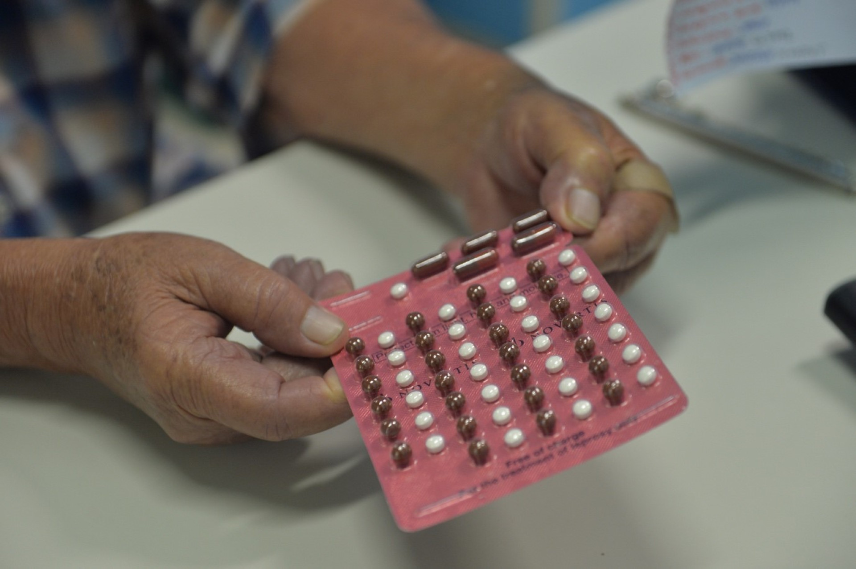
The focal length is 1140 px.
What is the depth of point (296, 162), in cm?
73.0
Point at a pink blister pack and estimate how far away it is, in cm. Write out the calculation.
Position in the image: (494, 371)
Edge pixels: (355, 412), (638, 327)
Apparent size = √((638 - 355)² + (412 - 327)²) = 295 px
Actual size ≈ 12.5 cm
Depth = focal length × actual size / apparent size = 1140 × 12.5 / 295 = 48.3 cm
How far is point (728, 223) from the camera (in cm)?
64.3
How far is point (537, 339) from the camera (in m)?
0.488
